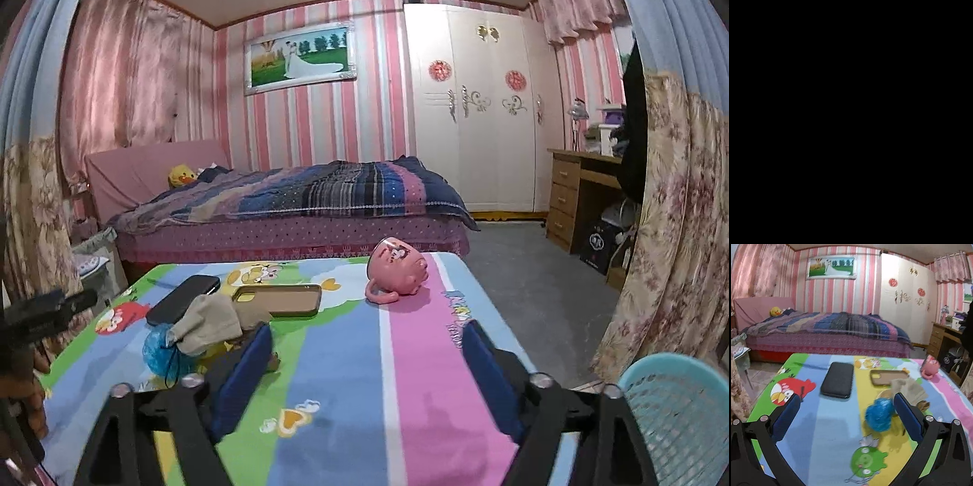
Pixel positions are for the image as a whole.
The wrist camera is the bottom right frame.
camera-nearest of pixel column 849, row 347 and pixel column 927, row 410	Pixel column 927, row 410.
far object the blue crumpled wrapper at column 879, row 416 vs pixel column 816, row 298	Pixel column 816, row 298.
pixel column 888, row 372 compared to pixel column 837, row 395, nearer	Pixel column 837, row 395.
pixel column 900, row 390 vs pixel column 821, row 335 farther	Pixel column 821, row 335.
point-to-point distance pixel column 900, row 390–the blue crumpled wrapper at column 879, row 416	0.069 metres.
